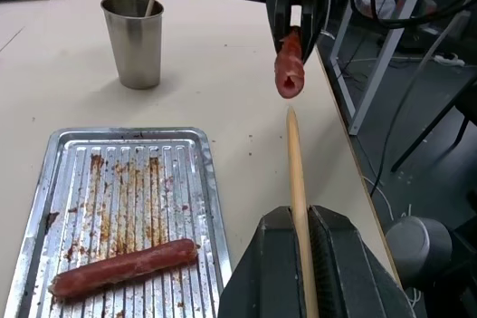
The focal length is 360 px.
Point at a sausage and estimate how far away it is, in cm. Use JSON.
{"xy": [80, 281], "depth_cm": 22.1}
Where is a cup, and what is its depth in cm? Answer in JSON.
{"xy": [134, 33], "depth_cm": 37.4}
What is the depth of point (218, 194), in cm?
30.4
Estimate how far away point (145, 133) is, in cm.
33.6
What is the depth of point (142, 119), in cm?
36.6
